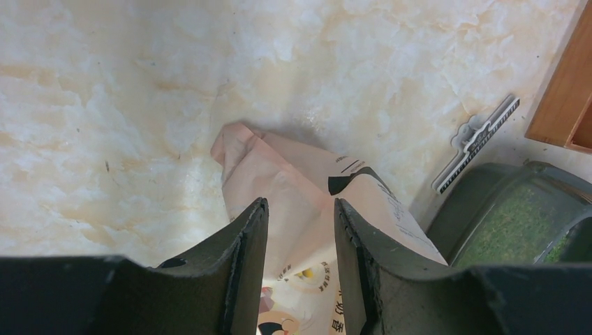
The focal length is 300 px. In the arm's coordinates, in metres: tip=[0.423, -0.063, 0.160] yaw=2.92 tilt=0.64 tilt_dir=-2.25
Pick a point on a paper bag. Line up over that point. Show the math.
Paper bag: pixel (280, 170)
Spot straight below the gripper: (261, 156)
Offset right in the image ≈ 0.011 m
Offset up in the image ≈ -0.008 m
Image right, in the arm's axes = (cos(yaw), sin(yaw)) = (cos(2.92), sin(2.92)) = (-0.976, 0.220)
Image up, in the arm's axes = (-sin(yaw), cos(yaw)) = (-0.220, -0.976)
Move = offset right · image right + offset up · image up = 0.011 · (-0.976, 0.220) + (-0.008) · (-0.220, -0.976) = (-0.009, 0.010) m
Goal = tip + move = (0.423, -0.063) + (-0.009, 0.010) = (0.414, -0.053) m
Distance to move = √((-0.009)² + 0.010²) = 0.013 m
Already lined up (within 0.02 m)? 0.013 < 0.02, so yes
